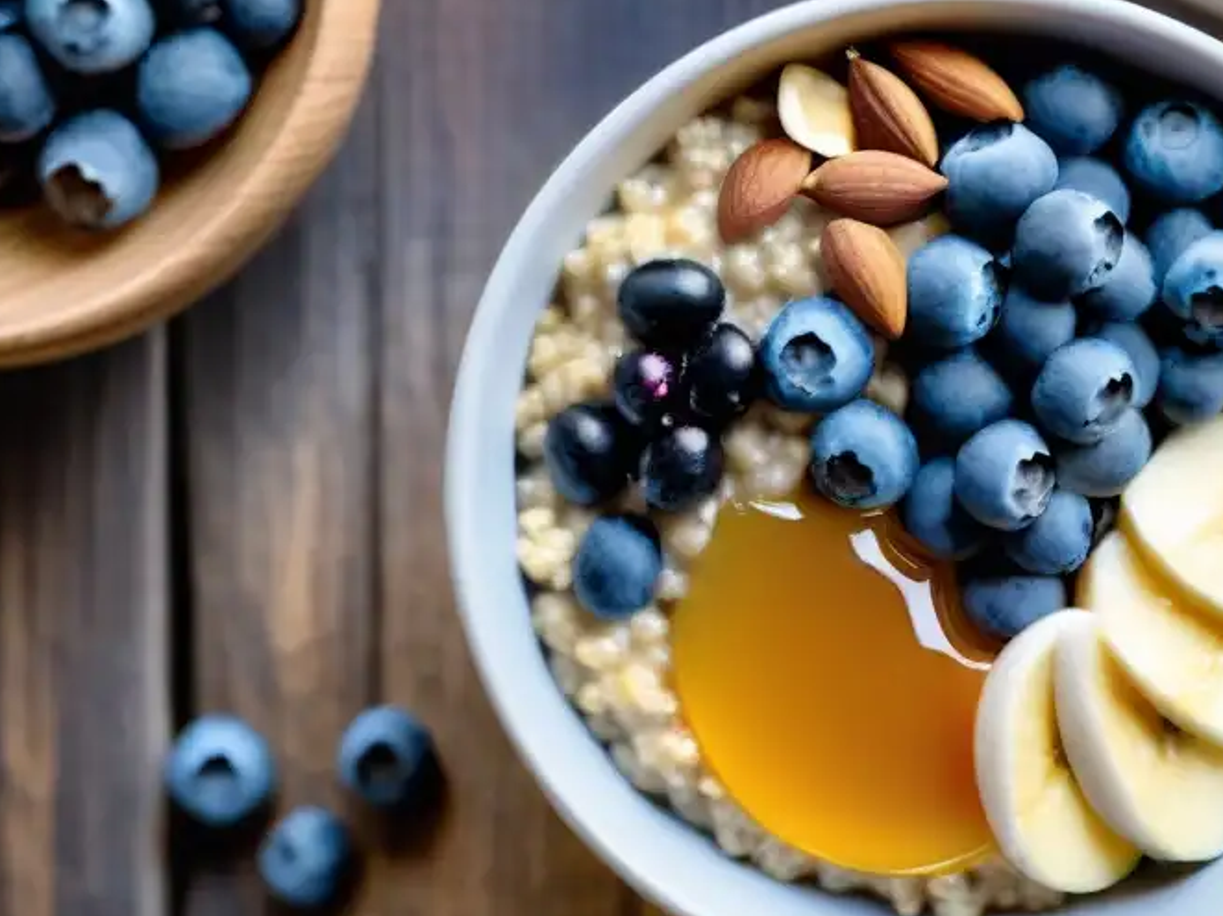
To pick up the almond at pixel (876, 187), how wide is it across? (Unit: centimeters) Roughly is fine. 1 centimetre
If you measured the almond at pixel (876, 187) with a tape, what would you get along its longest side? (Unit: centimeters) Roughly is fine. 2 centimetres
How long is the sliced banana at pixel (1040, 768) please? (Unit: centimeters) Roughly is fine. 4 centimetres
